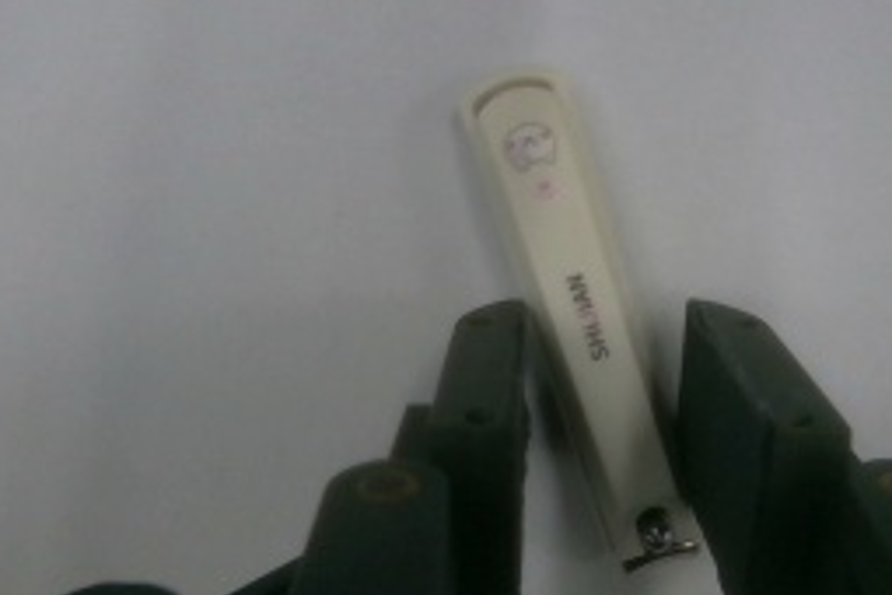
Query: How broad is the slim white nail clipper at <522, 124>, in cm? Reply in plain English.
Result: Roughly 1 cm.
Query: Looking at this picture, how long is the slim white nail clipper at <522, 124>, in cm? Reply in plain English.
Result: Somewhere around 7 cm.
